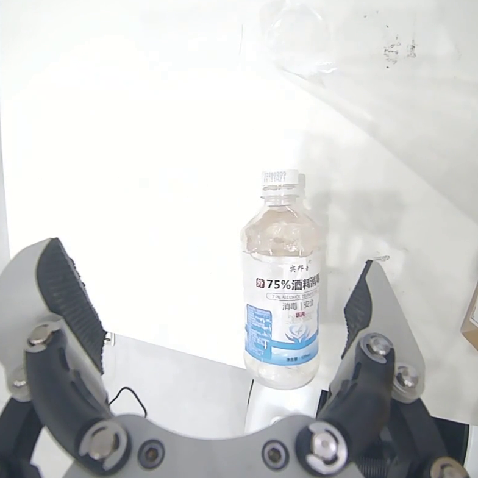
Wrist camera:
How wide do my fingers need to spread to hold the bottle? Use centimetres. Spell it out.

Six centimetres

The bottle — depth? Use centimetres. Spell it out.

Twenty-two centimetres

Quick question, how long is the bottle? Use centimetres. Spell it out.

Seventeen centimetres

